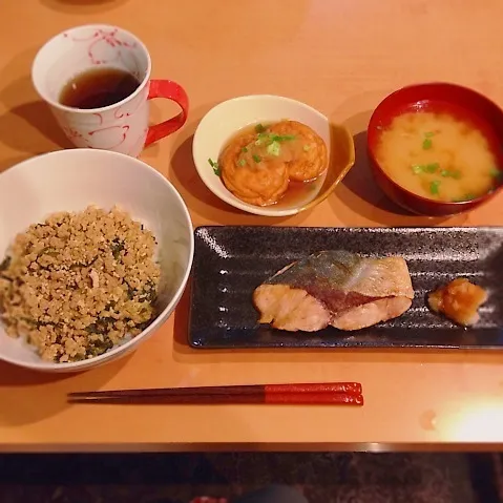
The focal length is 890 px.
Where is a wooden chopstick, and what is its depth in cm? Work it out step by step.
Pixel: (232, 395)
Edges: (68, 397), (360, 393)
Size in the image = √((360 − 68)² + (397 − 393)²) = 292 px
Real size ≈ 20.9 cm
Depth = focal length × real size ÷ size in the image = 890 × 20.9 ÷ 292 = 63.7 cm
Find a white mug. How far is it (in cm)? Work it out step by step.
Pixel: (118, 114)
Edges: (46, 43), (166, 135)
Size in the image = √((166 − 46)² + (135 − 43)²) = 151 px
Real size ≈ 12.0 cm
Depth = focal length × real size ÷ size in the image = 890 × 12.0 ÷ 151 = 70.7 cm
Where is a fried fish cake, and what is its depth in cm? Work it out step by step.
Pixel: (252, 173)
Edges: (225, 148), (280, 197)
Size in the image = √((280 − 225)² + (197 − 148)²) = 74 px
Real size ≈ 6.0 cm
Depth = focal length × real size ÷ size in the image = 890 × 6.0 ÷ 74 = 72.2 cm
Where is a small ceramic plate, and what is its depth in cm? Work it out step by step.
Pixel: (268, 113)
Edges: (194, 134), (354, 155)
Size in the image = √((354 − 194)² + (155 − 134)²) = 161 px
Real size ≈ 13.5 cm
Depth = focal length × real size ÷ size in the image = 890 × 13.5 ÷ 161 = 74.6 cm
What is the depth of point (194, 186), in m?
0.745
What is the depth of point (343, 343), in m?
0.659
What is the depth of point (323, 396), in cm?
64.2
